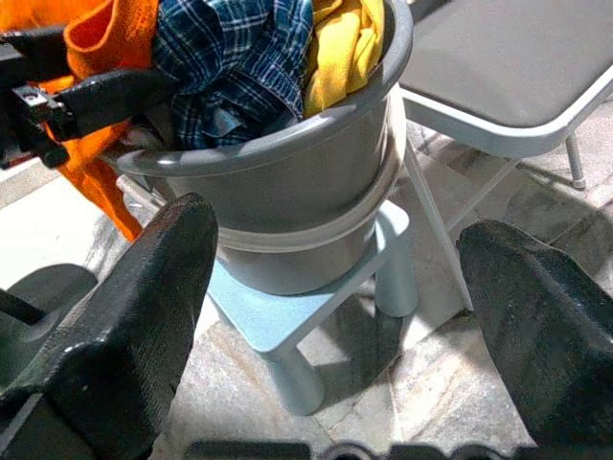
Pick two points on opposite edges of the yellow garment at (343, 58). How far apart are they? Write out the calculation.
Physical size: about 4.9 cm
Edge pixels: (309, 55), (378, 61)
Apparent size = sqrt((378 - 309)^2 + (61 - 55)^2) = 69 px
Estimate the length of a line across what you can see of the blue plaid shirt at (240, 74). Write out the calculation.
Physical size: about 9.4 cm
Edge pixels: (165, 74), (302, 74)
Apparent size = 302 - 165 = 137 px
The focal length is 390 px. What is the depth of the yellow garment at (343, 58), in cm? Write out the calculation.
Depth = focal length * physical size / apparent size = 390 * 4.9 / 69 = 27.7 cm
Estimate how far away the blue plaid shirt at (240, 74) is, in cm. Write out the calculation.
Depth = focal length * physical size / apparent size = 390 * 9.4 / 137 = 26.8 cm
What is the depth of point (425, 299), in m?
0.822
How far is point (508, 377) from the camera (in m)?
0.081
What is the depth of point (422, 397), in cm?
71.8
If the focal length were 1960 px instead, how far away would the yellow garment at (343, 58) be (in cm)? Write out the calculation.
Depth = focal length * physical size / apparent size = 1960 * 4.9 / 69 = 139.2 cm
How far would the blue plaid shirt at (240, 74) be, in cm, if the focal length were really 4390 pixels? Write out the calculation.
Depth = focal length * physical size / apparent size = 4390 * 9.4 / 137 = 301.2 cm
